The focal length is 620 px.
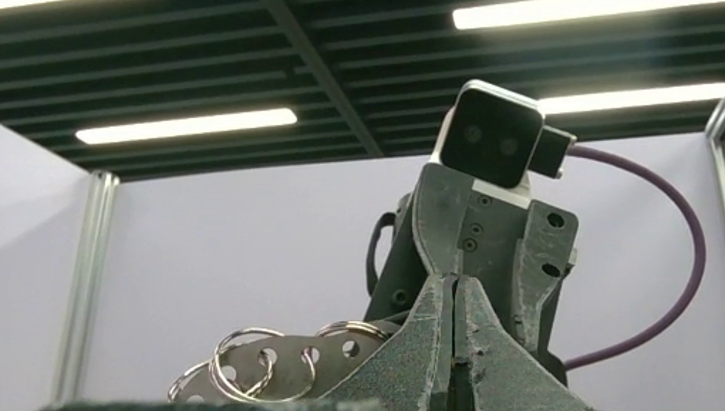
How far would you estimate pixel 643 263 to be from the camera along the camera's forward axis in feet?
2.740

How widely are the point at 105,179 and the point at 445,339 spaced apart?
1.131 metres

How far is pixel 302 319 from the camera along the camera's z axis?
960mm

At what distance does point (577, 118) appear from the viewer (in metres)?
3.016

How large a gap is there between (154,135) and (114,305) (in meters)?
2.382

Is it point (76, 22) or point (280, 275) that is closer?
point (280, 275)

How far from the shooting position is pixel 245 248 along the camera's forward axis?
103.0 centimetres

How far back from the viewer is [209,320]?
1005 mm

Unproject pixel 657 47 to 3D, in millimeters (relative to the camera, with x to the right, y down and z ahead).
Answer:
(1275, -688, 2510)

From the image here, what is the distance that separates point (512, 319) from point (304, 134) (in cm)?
316.1

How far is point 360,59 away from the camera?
271.6 centimetres

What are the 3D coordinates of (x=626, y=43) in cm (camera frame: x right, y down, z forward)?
(112.7, -69.7, 250.3)

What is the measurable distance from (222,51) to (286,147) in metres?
0.797

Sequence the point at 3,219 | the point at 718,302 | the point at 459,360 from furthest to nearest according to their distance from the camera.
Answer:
the point at 3,219 → the point at 718,302 → the point at 459,360

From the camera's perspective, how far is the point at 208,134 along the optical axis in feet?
11.050

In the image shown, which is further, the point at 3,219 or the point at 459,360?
the point at 3,219

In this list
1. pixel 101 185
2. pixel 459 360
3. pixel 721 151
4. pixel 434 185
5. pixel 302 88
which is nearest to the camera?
pixel 459 360

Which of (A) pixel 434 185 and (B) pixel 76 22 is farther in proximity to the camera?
(B) pixel 76 22

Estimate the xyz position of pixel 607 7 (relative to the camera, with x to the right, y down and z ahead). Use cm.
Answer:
(91.9, -74.5, 220.4)

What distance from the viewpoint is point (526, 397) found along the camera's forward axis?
3.10 inches

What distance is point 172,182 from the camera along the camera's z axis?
43.82 inches

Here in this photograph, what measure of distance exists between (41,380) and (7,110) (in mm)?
2681

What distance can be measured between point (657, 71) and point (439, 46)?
3.326 feet
